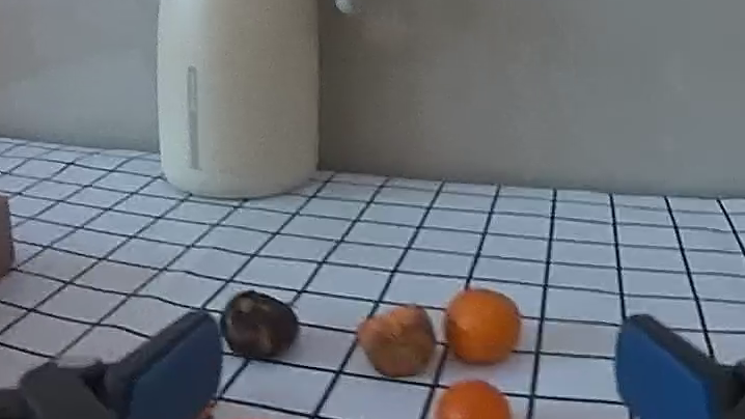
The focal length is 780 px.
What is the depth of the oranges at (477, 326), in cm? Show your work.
True span: about 3.7 cm
Edges: (445, 324), (521, 330)
Apparent span = sqrt((521 - 445)^2 + (330 - 324)^2) = 76 px
Distance = focal length * true span / apparent span = 780 * 3.7 / 76 = 38.0 cm
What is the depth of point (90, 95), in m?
0.725
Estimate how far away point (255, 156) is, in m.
0.585
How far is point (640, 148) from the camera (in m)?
0.639
